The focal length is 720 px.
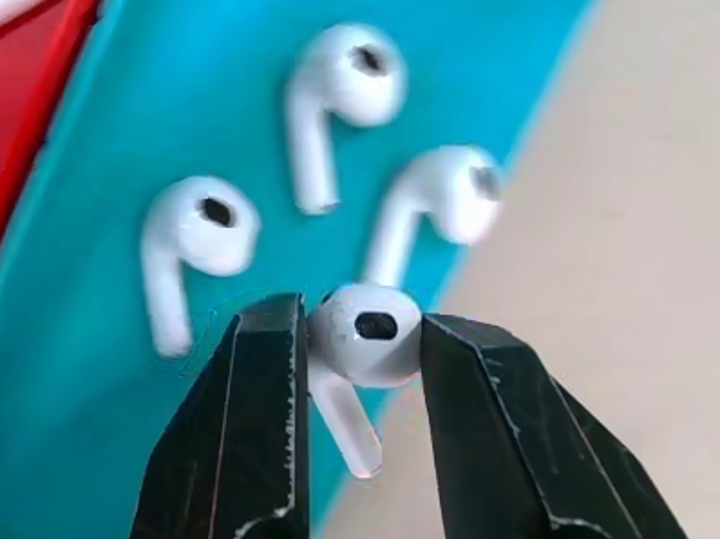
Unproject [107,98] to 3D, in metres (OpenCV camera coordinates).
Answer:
(-0.038, -0.026, 0.105)

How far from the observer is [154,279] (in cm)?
11.2

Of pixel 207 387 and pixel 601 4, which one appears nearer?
pixel 207 387

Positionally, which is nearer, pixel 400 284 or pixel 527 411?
pixel 527 411

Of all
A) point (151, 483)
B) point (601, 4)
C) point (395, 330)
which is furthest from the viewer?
point (601, 4)

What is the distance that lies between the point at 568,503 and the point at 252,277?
71mm

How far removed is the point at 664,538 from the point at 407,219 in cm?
7.0

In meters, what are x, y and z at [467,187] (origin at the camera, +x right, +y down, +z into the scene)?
(0.018, -0.014, 0.121)

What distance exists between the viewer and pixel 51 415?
0.112 meters

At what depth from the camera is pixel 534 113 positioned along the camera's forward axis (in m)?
0.130

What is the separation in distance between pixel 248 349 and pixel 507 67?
0.075m

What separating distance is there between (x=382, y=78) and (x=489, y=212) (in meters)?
0.030

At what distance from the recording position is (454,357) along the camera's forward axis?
8.8 centimetres

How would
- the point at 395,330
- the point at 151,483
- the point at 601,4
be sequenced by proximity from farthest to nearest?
the point at 601,4 → the point at 395,330 → the point at 151,483

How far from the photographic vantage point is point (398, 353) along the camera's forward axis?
3.97 inches

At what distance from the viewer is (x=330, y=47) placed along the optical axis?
10.9cm

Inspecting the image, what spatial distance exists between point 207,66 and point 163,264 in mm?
32

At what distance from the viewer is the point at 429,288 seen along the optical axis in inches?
5.19

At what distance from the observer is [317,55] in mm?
111

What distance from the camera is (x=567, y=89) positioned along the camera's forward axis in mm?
131

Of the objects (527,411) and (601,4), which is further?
(601,4)

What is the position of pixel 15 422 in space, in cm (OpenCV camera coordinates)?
(-5.5, 2.4, 11.0)

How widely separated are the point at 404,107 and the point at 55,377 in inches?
2.85
